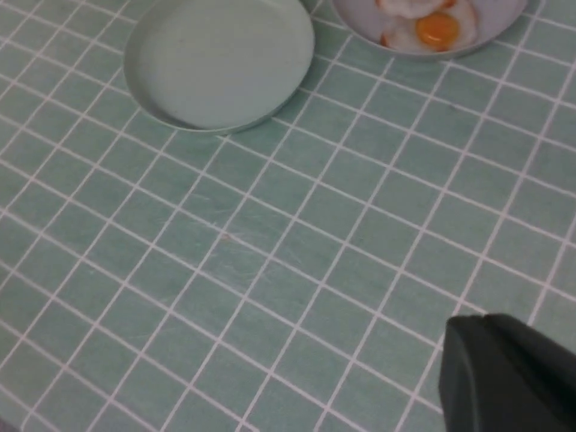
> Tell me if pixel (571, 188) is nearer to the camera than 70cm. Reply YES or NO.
YES
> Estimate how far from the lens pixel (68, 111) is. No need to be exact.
It's roughly 55cm from the lens.
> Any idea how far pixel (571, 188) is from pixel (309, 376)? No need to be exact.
Best guess: 26cm.
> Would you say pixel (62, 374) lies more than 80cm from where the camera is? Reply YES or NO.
NO
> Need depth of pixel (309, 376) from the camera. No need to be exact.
Pixel (309, 376) sits about 41cm away.
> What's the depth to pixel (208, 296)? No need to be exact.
44cm from the camera.
